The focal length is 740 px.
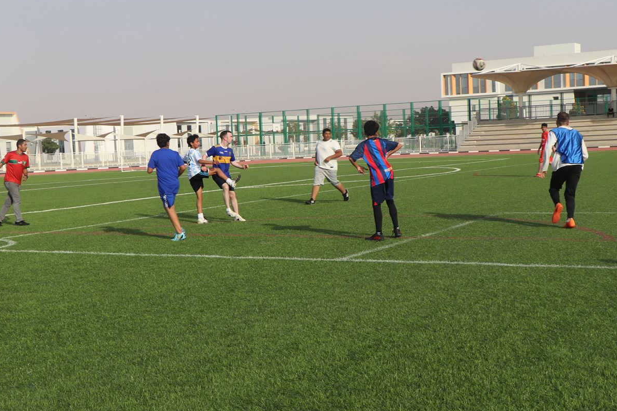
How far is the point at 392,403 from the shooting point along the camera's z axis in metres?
4.21

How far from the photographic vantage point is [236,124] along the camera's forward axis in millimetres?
63104

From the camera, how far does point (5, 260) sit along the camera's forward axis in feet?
33.1

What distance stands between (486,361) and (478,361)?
0.05m

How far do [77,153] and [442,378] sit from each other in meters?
45.5

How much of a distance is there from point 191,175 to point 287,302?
7.98 metres

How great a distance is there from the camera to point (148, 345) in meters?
5.62

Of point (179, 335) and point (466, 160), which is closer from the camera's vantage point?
point (179, 335)

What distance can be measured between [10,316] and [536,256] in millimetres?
5851

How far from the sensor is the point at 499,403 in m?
4.13

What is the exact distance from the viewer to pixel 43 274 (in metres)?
8.88

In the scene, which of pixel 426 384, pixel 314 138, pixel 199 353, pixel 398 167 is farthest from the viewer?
pixel 314 138

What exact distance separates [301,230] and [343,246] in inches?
80.4

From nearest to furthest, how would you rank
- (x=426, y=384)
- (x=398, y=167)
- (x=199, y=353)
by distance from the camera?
(x=426, y=384) → (x=199, y=353) → (x=398, y=167)

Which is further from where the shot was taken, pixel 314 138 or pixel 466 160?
pixel 314 138

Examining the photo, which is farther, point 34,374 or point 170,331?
point 170,331

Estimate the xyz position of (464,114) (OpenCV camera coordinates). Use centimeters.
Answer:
(1246, -728, 5935)

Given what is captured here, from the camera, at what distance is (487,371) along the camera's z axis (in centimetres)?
468

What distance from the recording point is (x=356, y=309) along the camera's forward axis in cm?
651

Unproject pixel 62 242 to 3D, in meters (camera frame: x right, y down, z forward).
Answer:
(-3.95, 0.59, 11.81)

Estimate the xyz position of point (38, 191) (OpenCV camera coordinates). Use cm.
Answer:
(-954, -50, 2597)

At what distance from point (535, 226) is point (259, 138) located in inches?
2065

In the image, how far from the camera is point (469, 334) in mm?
5519
